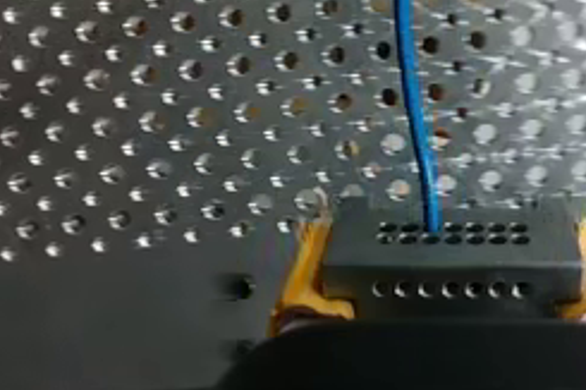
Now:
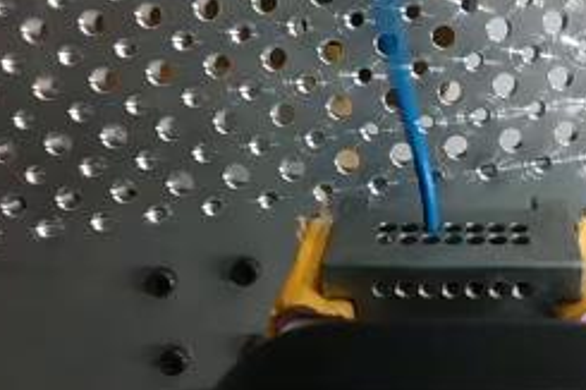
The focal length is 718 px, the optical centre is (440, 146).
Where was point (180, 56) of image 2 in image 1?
[263, 100]
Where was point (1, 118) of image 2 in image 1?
[112, 148]
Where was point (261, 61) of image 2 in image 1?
[330, 105]
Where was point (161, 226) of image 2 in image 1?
[240, 241]
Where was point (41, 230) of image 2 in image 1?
[140, 243]
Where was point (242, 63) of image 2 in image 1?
[314, 107]
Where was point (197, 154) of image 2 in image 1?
[273, 181]
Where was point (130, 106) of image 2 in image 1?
[219, 140]
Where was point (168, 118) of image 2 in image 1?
[251, 151]
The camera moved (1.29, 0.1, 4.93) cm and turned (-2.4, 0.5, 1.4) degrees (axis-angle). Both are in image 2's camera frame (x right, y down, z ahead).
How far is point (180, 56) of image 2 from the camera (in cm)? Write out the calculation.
Same point in image 1: (263, 100)
Lens distortion: small
Without the rotation = (263, 100) rotated by (2.4, -0.5, -1.4) degrees = (254, 74)
Shift in x = 254 − 180 = 74 px
Pixels from centre = 254 − 440 = -186 px
Depth = (focal length × move right − pixels from centre × move ahead) / shift = (718 × 1.29 − (-186) × 4.93) / 74 = (926.22 − (-916.98)) / 74 = 1843.2 / 74 = 24.9 cm
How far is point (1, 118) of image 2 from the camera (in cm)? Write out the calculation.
Same point in image 1: (112, 148)
Lens distortion: small
Without the rotation = (112, 148) rotated by (2.4, -0.5, -1.4) degrees = (104, 126)
Shift in x = 104 − 1 = 103 px
Pixels from centre = 104 − 440 = -336 px
Depth = (focal length × move right − pixels from centre × move ahead) / shift = (718 × 1.29 − (-336) × 4.93) / 103 = (926.22 − (-1656.48)) / 103 = 2582.7 / 103 = 25.1 cm
